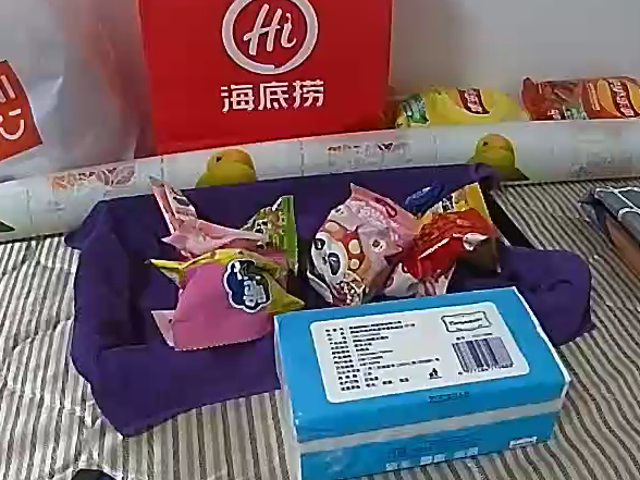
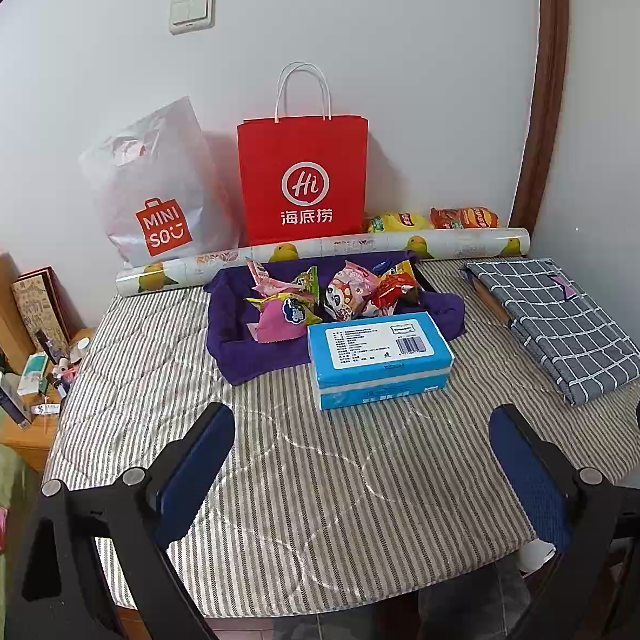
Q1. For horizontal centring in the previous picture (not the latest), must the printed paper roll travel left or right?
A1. Right

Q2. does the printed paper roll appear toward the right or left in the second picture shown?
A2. Left

